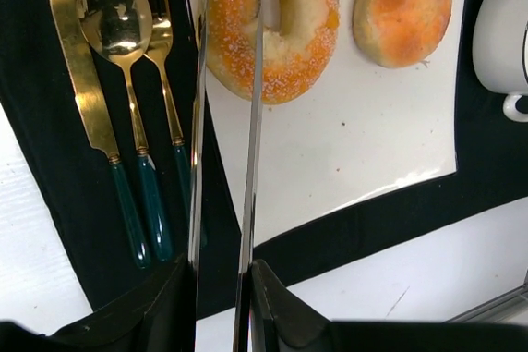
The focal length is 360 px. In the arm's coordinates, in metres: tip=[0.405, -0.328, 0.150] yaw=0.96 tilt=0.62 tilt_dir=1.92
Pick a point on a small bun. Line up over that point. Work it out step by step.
Small bun: at (397, 30)
Spot straight below the gripper: (160, 187)
Error right in the image ≈ 0.150 m
Error up in the image ≈ 0.099 m
Image right, in the arm's axes = (cos(yaw), sin(yaw)) = (cos(0.96), sin(0.96)) = (0.574, 0.819)
Image up, in the arm's axes = (-sin(yaw), cos(yaw)) = (-0.819, 0.574)
Move = error right × image right + error up × image up = 0.150 × (0.574, 0.819) + 0.099 × (-0.819, 0.574) = (0.005, 0.180) m
New position = tip + move = (0.405, -0.328) + (0.005, 0.180) = (0.410, -0.148) m
Distance to move = √(0.005² + 0.180²) = 0.180 m
Already lined up (within 0.02 m)? 0.180 ≥ 0.02, so no
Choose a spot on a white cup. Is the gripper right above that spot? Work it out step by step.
White cup: at (500, 44)
Spot straight below the gripper: (160, 187)
Error right in the image ≈ 0.256 m
Error up in the image ≈ 0.095 m
Image right, in the arm's axes = (cos(yaw), sin(yaw)) = (cos(0.96), sin(0.96)) = (0.574, 0.819)
Image up, in the arm's axes = (-sin(yaw), cos(yaw)) = (-0.819, 0.574)
Move = error right × image right + error up × image up = 0.256 × (0.574, 0.819) + 0.095 × (-0.819, 0.574) = (0.069, 0.264) m
New position = tip + move = (0.405, -0.328) + (0.069, 0.264) = (0.474, -0.064) m
Distance to move = √(0.069² + 0.264²) = 0.273 m
Lined up (within 0.02 m)? 0.273 ≥ 0.02, so no
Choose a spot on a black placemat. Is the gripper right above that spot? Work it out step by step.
Black placemat: at (12, 30)
Spot straight below the gripper: (160, 187)
Error right in the image ≈ -0.072 m
Error up in the image ≈ 0.095 m
Image right, in the arm's axes = (cos(yaw), sin(yaw)) = (cos(0.96), sin(0.96)) = (0.574, 0.819)
Image up, in the arm's axes = (-sin(yaw), cos(yaw)) = (-0.819, 0.574)
Move = error right × image right + error up × image up = -0.072 × (0.574, 0.819) + 0.095 × (-0.819, 0.574) = (-0.119, -0.004) m
New position = tip + move = (0.405, -0.328) + (-0.119, -0.004) = (0.286, -0.332) m
Distance to move = √((-0.119)² + (-0.004)²) = 0.119 m
Lined up (within 0.02 m)? 0.119 ≥ 0.02, so no
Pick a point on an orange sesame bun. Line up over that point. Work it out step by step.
Orange sesame bun: at (299, 49)
Spot straight below the gripper: (160, 187)
Error right in the image ≈ 0.075 m
Error up in the image ≈ 0.086 m
Image right, in the arm's axes = (cos(yaw), sin(yaw)) = (cos(0.96), sin(0.96)) = (0.574, 0.819)
Image up, in the arm's axes = (-sin(yaw), cos(yaw)) = (-0.819, 0.574)
Move = error right × image right + error up × image up = 0.075 × (0.574, 0.819) + 0.086 × (-0.819, 0.574) = (-0.027, 0.111) m
New position = tip + move = (0.405, -0.328) + (-0.027, 0.111) = (0.378, -0.217) m
Distance to move = √((-0.027)² + 0.111²) = 0.114 m
Already lined up (within 0.02 m)? 0.114 ≥ 0.02, so no
